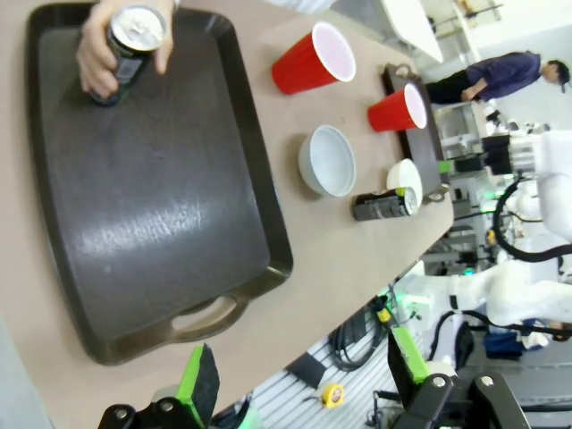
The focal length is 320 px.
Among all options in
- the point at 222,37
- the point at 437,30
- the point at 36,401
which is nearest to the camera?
the point at 36,401

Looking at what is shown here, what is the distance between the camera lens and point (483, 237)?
7.932 feet

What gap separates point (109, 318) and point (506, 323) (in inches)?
37.37

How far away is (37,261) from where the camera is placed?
0.238 m

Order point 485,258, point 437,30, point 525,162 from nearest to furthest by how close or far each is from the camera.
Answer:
1. point 525,162
2. point 485,258
3. point 437,30

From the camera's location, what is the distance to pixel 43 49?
0.791ft

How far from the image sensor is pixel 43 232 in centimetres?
24.5

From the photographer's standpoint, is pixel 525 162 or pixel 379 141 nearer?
pixel 525 162

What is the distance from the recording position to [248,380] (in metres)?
0.392

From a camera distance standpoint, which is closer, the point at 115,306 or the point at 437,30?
the point at 115,306

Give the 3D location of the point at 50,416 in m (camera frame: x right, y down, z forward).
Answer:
(-0.232, 0.194, 0.214)

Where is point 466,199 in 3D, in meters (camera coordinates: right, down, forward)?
(1.502, -0.165, 2.415)

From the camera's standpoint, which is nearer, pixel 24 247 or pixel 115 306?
pixel 24 247

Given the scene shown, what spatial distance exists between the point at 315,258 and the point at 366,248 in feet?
0.509

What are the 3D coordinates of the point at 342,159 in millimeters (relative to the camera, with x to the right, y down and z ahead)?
(96, -101, 537)

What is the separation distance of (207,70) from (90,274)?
294 mm

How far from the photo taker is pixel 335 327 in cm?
52.7

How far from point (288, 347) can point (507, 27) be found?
4288mm

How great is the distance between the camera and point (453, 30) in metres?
3.068

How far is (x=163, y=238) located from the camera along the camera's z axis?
0.334 meters

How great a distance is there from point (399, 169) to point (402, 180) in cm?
2.6

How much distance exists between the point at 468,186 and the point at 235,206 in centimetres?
253.2

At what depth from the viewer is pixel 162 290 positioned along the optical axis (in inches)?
12.87
